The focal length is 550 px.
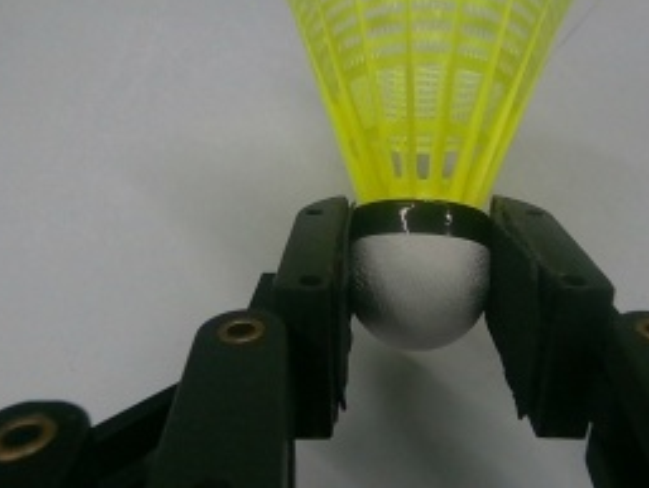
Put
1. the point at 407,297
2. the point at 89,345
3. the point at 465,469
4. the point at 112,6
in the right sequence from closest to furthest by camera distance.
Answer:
the point at 407,297
the point at 465,469
the point at 89,345
the point at 112,6

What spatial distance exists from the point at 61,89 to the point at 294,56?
0.08 meters

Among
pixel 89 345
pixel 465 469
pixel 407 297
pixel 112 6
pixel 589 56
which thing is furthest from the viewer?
pixel 112 6

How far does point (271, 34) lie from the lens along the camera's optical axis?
0.20 metres

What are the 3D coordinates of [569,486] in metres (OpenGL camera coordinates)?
(0.050, -0.050, -0.109)

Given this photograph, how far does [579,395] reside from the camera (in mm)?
72

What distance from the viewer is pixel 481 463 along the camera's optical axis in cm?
11.3

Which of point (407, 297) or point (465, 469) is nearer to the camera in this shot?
point (407, 297)

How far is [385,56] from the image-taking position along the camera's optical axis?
0.08 m

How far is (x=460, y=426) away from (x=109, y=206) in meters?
0.11

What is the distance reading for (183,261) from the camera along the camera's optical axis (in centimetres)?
14.6

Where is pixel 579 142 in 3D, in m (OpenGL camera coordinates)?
(0.079, 0.031, -0.162)

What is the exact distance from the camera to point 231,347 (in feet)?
0.22

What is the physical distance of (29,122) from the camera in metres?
0.18

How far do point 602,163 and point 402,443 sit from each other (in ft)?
0.34

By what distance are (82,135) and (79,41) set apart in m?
0.05

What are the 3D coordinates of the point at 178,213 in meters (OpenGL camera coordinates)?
(-0.040, 0.008, -0.155)

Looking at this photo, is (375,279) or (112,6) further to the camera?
(112,6)

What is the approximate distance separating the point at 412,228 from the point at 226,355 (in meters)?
0.03

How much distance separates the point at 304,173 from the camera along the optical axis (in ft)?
0.53

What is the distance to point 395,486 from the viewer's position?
4.42 inches

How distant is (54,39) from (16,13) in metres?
0.03

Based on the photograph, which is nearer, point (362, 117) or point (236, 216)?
point (362, 117)
